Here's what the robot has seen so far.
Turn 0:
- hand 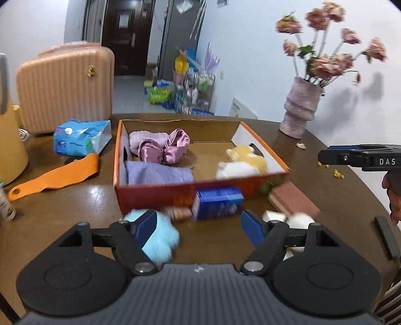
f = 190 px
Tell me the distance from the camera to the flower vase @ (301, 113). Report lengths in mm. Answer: Maybe 613 millimetres.
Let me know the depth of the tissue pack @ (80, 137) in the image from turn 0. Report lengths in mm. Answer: The depth is 360 millimetres.
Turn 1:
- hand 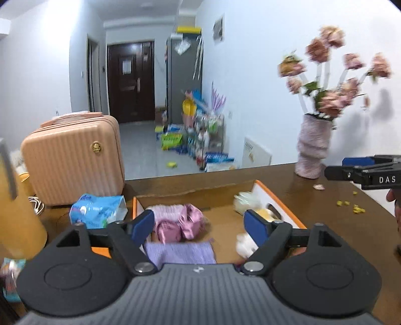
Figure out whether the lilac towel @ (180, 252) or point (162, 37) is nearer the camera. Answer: The lilac towel @ (180, 252) sits closer.
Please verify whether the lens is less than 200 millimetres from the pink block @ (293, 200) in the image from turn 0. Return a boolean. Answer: false
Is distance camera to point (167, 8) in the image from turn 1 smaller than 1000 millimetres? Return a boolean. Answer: false
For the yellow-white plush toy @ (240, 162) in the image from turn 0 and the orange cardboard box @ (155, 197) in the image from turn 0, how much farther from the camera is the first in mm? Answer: I'd say 100 millimetres.
